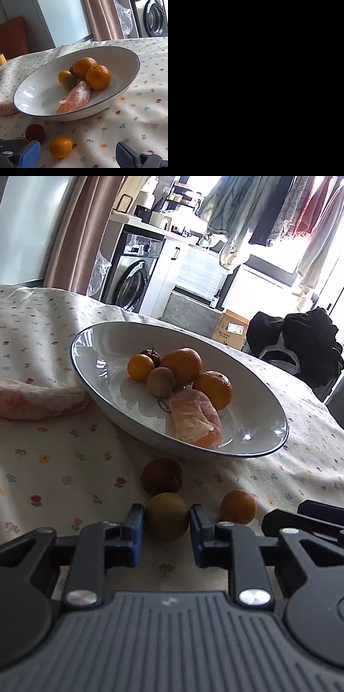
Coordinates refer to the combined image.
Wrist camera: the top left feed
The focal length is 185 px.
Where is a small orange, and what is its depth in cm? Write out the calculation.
Position in the image: (60, 146)
Opposite edges: (55, 138), (67, 155)
Size in the image = √((67 - 55)² + (155 - 138)²) = 21 px
Physical size ≈ 2.3 cm
Depth = focal length × physical size / size in the image = 185 × 2.3 / 21 = 20.3 cm
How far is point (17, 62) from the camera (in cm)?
61.9
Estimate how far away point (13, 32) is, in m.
1.154
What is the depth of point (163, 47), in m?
0.359
